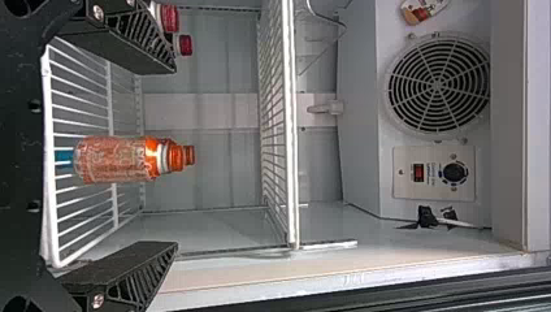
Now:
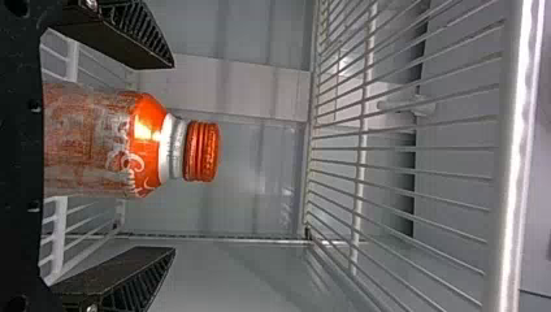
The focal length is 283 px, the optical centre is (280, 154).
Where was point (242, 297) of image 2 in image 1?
[212, 231]
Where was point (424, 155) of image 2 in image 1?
[341, 141]
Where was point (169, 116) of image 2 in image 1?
[159, 144]
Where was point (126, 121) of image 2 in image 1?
[142, 150]
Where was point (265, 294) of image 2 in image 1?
[225, 229]
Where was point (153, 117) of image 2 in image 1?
[153, 146]
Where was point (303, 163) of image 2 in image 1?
[260, 155]
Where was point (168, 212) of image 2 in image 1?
[173, 197]
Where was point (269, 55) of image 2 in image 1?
[228, 86]
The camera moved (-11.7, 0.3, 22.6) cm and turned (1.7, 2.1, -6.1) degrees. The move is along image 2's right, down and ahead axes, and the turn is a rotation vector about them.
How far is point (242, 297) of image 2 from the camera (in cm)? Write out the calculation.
Match in image 1: (212, 231)
Lens distortion: small
With the camera's turn undone = (212, 231) rotated by (-1.7, -2.1, 6.1) degrees = (192, 233)
Shift in y = 233 - 297 = -64 px
Pixels from centre = 233 - 154 = 79 px
Depth = (focal length * move down - pixels from centre * move ahead) / shift = (283 * 0.3 - 79 * 22.6) / (-64) = (84.9 - 1785.4) / (-64) = -1700.5 / (-64) = 26.6 cm
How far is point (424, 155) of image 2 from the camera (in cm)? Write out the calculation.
Match in image 1: (341, 141)
Lens distortion: small
With the camera's turn undone = (341, 141) rotated by (-1.7, -2.1, 6.1) degrees = (331, 155)
Shift in x = 331 - 424 = -93 px
Pixels from centre = 331 - 280 = 51 px
Depth = (focal length * move right - pixels from centre * move ahead) / shift = (283 * (-11.7) - 51 * 22.6) / (-93) = (-3311.1 - 1152.6) / (-93) = -4463.7 / (-93) = 48.0 cm
